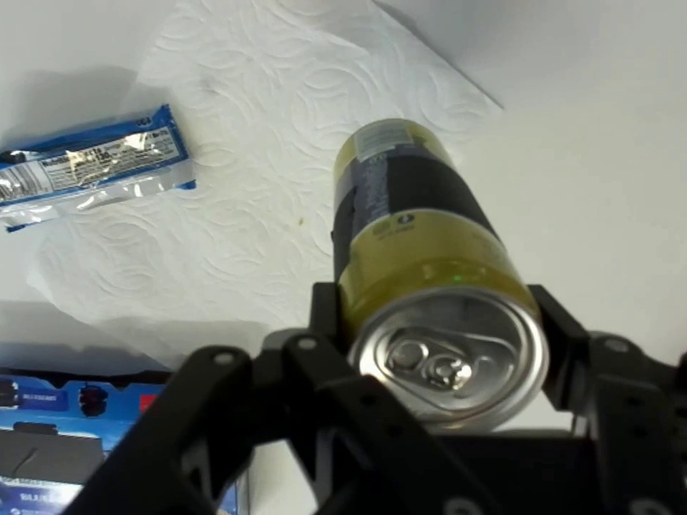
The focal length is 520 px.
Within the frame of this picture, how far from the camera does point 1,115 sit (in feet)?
1.01

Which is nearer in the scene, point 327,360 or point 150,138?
point 327,360

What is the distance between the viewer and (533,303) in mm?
137

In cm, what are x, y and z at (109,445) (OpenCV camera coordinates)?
(-16.4, 13.2, 36.3)

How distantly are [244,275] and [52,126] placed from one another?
146mm

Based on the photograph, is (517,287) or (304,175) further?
(304,175)

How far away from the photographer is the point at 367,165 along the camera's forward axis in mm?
203

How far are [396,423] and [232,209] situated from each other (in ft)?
0.85

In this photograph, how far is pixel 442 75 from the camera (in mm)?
296

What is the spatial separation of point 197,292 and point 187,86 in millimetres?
135

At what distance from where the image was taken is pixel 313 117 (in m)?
0.31

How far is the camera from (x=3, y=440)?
36.5 centimetres

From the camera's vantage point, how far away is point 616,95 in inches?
11.81

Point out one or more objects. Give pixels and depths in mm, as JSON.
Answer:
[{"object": "napkin", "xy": [247, 192], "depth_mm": 326}]

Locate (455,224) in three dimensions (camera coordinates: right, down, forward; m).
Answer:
(0.032, -0.009, 0.154)

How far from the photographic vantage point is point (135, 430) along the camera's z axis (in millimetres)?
92

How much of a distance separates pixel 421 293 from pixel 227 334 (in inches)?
10.31

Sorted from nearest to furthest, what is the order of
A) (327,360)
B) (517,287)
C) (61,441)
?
(327,360)
(517,287)
(61,441)
